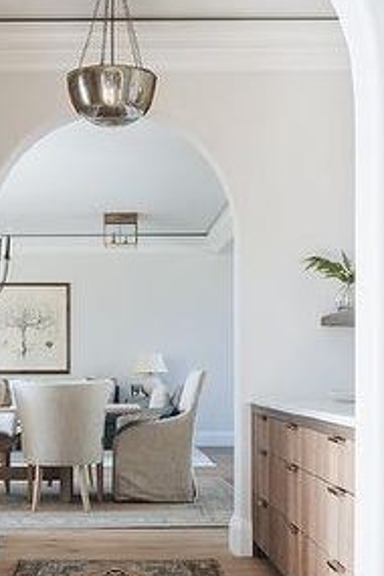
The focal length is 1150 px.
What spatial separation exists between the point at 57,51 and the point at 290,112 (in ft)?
4.16

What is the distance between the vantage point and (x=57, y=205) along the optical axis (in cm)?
1220

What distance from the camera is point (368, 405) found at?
3114 mm

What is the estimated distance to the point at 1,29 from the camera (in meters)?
5.85

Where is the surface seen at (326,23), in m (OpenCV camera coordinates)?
(0.69, -1.36, 5.93)

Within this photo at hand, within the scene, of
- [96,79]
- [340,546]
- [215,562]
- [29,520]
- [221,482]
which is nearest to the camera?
[340,546]

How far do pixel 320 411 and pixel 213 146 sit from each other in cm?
226

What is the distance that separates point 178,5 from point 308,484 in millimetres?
2488

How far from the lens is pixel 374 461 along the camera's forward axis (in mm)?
3069

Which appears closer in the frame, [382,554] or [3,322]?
[382,554]

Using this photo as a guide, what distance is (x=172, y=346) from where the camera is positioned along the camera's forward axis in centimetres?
1391

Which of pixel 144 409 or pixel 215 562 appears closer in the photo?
pixel 215 562

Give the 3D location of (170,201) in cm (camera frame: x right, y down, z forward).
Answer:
(-22, -89, 1180)

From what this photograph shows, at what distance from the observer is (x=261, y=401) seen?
236 inches

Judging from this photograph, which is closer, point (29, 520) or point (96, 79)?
point (96, 79)

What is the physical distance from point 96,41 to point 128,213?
6.40 meters

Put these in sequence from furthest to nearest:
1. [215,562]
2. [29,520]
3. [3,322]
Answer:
[3,322]
[29,520]
[215,562]

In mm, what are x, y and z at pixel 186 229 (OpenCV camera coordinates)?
(-62, -683, 13386)

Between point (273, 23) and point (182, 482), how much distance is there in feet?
11.5

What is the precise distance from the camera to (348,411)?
4.21m

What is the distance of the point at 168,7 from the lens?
5657 mm

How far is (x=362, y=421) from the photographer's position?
10.4 feet

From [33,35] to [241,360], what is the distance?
202cm
